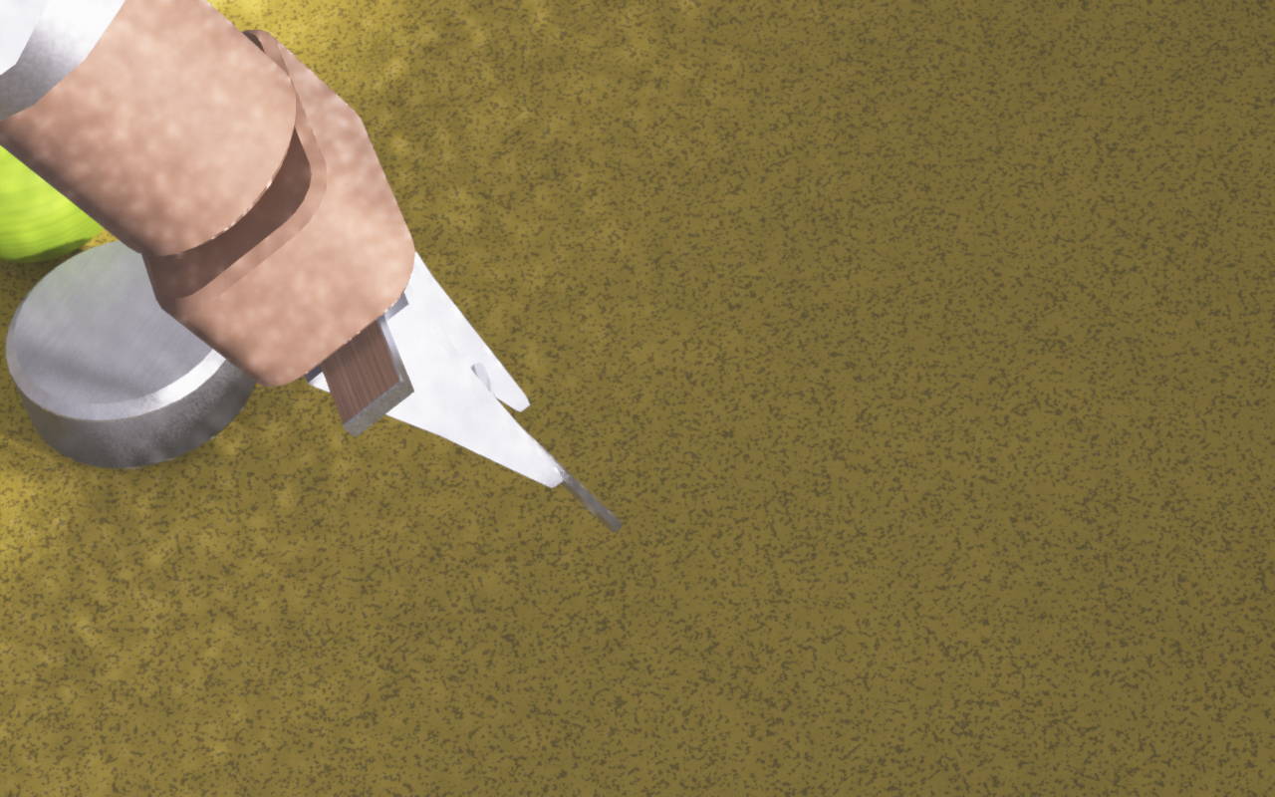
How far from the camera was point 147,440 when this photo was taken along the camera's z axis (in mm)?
1037

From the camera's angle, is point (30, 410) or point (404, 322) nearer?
point (404, 322)

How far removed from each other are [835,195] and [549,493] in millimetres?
164

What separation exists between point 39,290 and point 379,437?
13.4 centimetres

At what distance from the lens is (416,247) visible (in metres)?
1.104

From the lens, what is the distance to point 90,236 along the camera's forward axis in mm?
1104

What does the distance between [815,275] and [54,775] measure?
0.317 metres

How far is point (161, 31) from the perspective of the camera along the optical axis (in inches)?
28.45

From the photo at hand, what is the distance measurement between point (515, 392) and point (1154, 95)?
0.335m

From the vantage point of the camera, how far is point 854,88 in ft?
3.705

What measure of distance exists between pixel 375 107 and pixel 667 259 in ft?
0.477

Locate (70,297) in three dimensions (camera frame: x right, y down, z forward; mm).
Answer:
(-200, -36, 1061)

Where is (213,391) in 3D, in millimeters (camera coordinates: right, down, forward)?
(-146, -3, 1039)

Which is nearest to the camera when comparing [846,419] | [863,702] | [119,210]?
[119,210]

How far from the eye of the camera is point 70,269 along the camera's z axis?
1.070m

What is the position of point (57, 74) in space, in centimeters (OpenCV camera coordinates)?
(-13.5, -7.6, 70.1)

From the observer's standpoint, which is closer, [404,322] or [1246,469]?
[404,322]

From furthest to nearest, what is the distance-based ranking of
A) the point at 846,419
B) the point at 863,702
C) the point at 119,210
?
1. the point at 846,419
2. the point at 863,702
3. the point at 119,210

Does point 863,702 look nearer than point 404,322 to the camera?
No

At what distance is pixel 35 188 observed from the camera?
1.075 meters

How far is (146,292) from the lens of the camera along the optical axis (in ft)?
3.471

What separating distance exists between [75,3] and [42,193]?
390mm

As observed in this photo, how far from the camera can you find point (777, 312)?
106.2cm
